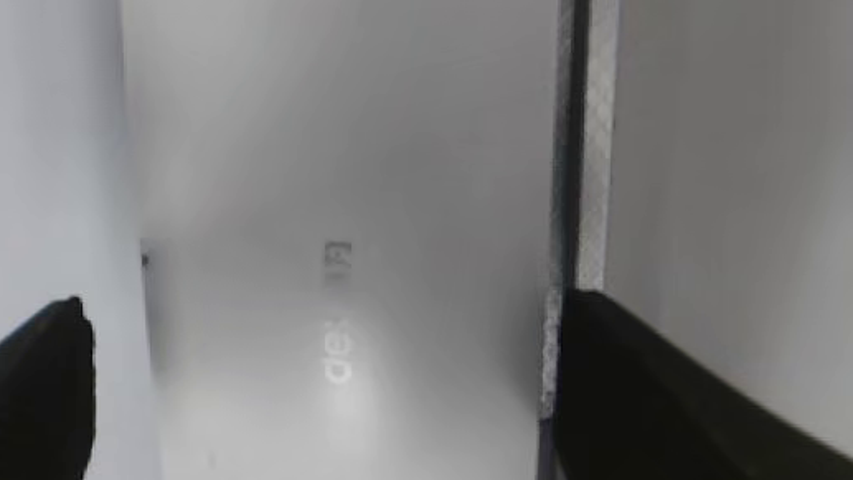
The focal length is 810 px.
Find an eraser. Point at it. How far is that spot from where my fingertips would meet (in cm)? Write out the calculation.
Where the fingertips would meet: pixel (321, 350), depth: about 12.1 cm
Eraser: pixel (342, 195), depth: about 11.8 cm
Ahead = object depth - fingertip depth = 11.8 - 12.1 = -0.3 cm
Right of the fingertips: about 0.3 cm
Down from the fingertips: about -2.3 cm
Total distance = sqrt(ahead^2 + right^2 + down^2) = sqrt((-0.3)^2 + 0.3^2 + (-2.3)^2) = 2.3 cm
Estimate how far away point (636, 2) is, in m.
0.14
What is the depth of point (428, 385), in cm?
12.5
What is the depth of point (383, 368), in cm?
12.4
